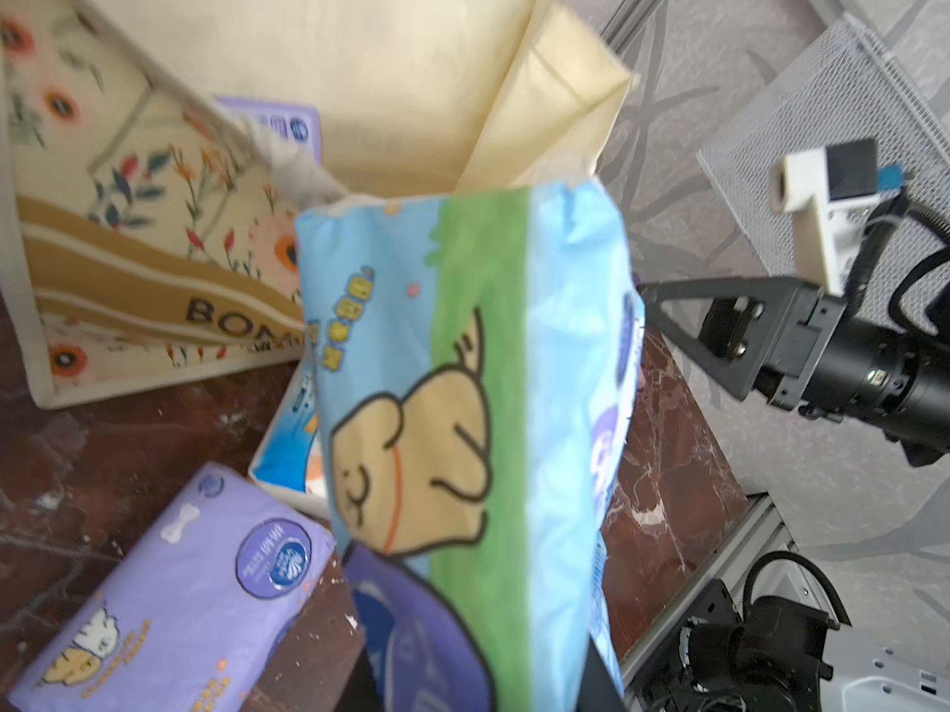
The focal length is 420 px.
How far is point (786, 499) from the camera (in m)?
0.683
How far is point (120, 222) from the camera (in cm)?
19.6
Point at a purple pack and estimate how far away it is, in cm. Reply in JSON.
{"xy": [144, 676], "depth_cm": 23.0}
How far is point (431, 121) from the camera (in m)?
0.369
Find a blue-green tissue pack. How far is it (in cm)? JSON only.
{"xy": [472, 298], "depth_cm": 5.3}
